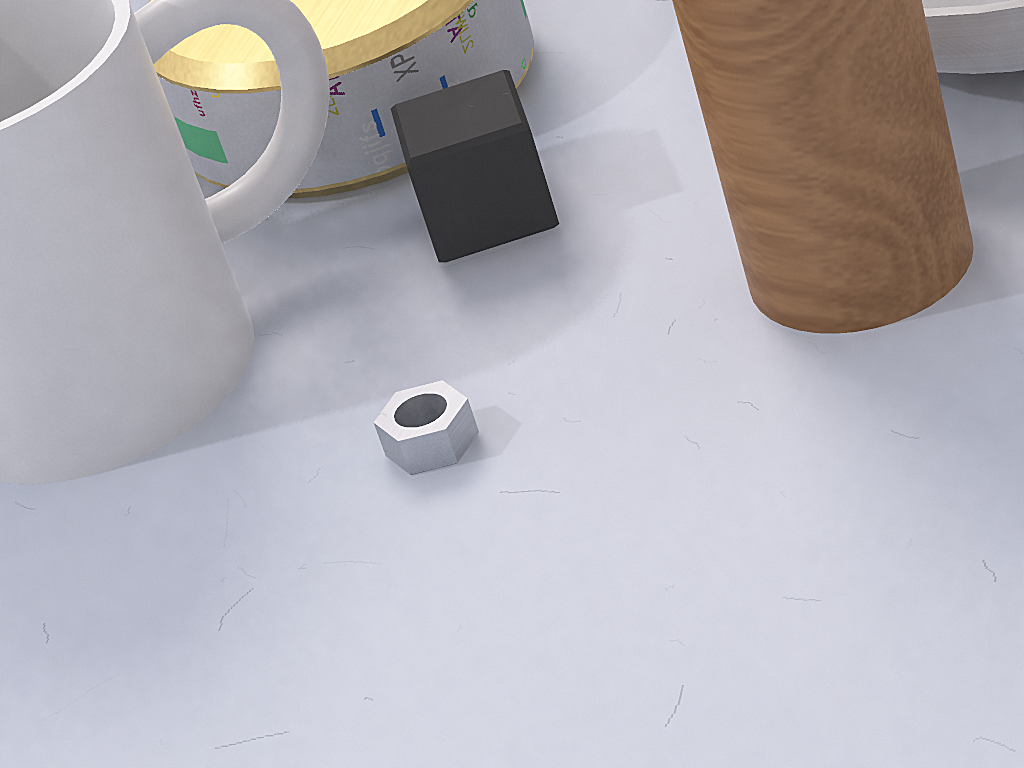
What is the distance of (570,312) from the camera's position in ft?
1.979

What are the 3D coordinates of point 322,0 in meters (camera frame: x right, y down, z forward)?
(-0.041, -0.083, 0.662)

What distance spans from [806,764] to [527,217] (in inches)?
6.95

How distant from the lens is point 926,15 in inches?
23.27

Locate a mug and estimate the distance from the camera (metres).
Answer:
(125, 228), 0.581 metres

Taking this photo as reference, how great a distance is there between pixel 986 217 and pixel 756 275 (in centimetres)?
4.9

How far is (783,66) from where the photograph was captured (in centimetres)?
54.0

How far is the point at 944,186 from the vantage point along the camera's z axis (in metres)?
0.567

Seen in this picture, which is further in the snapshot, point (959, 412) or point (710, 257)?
point (710, 257)

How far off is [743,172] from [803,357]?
3.7 cm

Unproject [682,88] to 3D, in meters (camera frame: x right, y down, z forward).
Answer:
(0.037, -0.064, 0.661)

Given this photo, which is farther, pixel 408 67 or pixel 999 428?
pixel 408 67

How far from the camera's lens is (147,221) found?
0.585m

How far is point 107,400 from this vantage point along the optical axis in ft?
1.946

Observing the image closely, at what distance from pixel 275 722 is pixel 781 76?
0.144 m

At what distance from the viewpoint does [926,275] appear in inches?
22.42

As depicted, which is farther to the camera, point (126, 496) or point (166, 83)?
point (166, 83)

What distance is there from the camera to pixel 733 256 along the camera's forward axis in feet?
1.982
